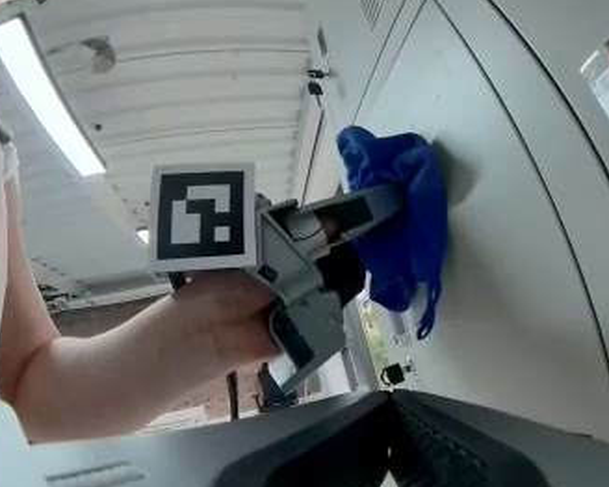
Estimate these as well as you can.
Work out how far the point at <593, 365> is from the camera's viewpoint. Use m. 0.079 meters
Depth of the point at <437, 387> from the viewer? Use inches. 9.0 inches
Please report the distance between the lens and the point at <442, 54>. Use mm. 163 millimeters
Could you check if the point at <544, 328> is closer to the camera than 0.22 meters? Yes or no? yes
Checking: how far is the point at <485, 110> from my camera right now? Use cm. 13.5 centimeters
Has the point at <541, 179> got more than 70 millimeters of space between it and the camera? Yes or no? yes
